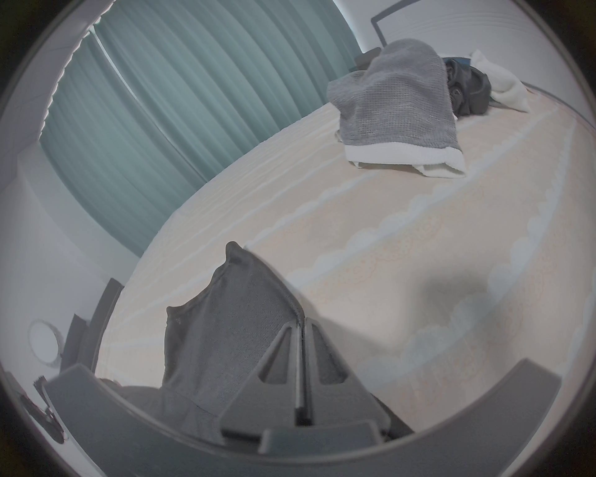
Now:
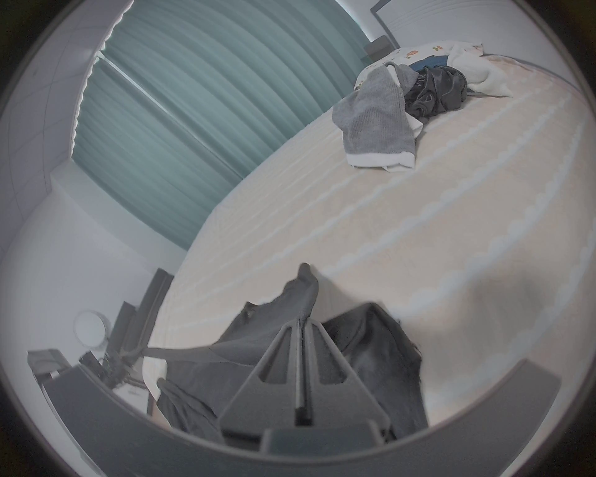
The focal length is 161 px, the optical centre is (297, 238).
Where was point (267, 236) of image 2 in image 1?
[212, 267]
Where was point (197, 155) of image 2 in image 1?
[161, 152]
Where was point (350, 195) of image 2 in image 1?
[363, 209]
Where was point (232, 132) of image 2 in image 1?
[201, 130]
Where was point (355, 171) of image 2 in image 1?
[360, 171]
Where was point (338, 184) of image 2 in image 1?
[334, 190]
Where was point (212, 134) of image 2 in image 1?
[180, 130]
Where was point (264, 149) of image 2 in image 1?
[235, 152]
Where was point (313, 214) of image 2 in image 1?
[290, 239]
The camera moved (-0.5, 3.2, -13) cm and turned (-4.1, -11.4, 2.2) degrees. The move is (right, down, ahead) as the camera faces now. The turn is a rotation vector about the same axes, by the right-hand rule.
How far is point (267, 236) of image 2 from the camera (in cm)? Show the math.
In image 1: (212, 267)
Lens distortion: too large to triangulate
Depth ≈ 35.2 cm
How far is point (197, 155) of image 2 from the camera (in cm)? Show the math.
In image 1: (161, 152)
Lens distortion: too large to triangulate
Depth ≈ 132.2 cm
